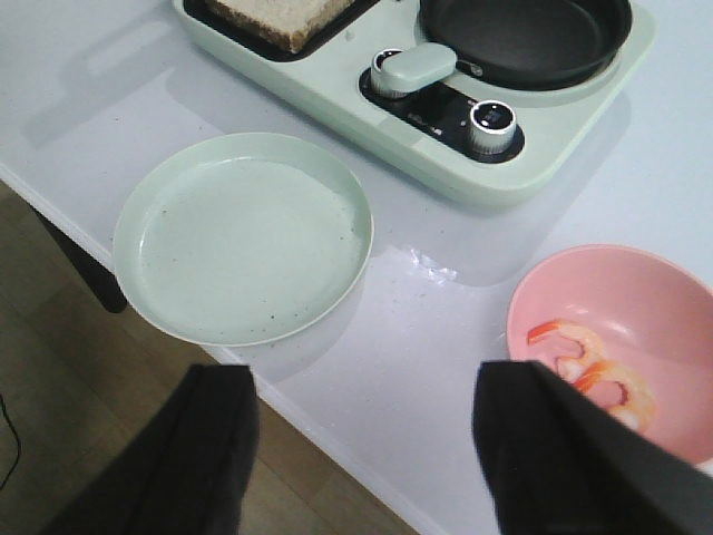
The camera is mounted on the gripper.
Does the camera see pixel <303, 230> at a greater distance than pixel <286, 400>?
yep

How far is pixel <257, 37> from pixel <28, 107>?
Roughly 22.2 centimetres.

Compute the depth of pixel <257, 37> in camera coordinates.
Around 44.8 centimetres.

